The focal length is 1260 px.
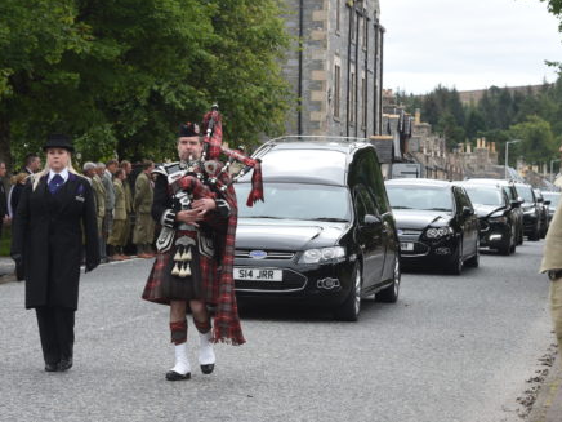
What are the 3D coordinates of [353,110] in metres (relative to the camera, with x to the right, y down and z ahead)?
(3.74, -5.17, 65.12)

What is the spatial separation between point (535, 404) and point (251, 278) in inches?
216

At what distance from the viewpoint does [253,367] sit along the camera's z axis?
10.3 m

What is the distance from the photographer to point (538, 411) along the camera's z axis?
26.7ft

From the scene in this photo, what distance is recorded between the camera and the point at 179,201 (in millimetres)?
9334

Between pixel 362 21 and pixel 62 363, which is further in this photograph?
pixel 362 21

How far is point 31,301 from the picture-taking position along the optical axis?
9.72 m

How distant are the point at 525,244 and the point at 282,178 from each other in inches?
954

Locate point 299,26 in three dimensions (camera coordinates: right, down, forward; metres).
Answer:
(0.85, -8.37, 57.42)

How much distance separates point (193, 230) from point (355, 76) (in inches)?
2208

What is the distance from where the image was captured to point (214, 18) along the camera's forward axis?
40.7m

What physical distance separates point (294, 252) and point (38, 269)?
439 cm

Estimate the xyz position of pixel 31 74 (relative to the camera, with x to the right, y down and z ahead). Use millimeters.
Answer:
(-5144, -2819, 25932)

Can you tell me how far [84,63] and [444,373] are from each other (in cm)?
1746

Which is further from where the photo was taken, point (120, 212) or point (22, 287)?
point (120, 212)

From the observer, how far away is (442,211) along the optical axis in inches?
896

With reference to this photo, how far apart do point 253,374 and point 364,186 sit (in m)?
6.37

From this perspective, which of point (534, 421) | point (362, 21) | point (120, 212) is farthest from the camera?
point (362, 21)

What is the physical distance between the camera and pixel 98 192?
23163mm

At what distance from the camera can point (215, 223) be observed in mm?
9459

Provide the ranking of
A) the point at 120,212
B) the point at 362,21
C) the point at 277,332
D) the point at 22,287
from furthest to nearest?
1. the point at 362,21
2. the point at 120,212
3. the point at 22,287
4. the point at 277,332

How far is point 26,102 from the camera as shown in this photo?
27065mm

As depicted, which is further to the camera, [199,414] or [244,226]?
[244,226]
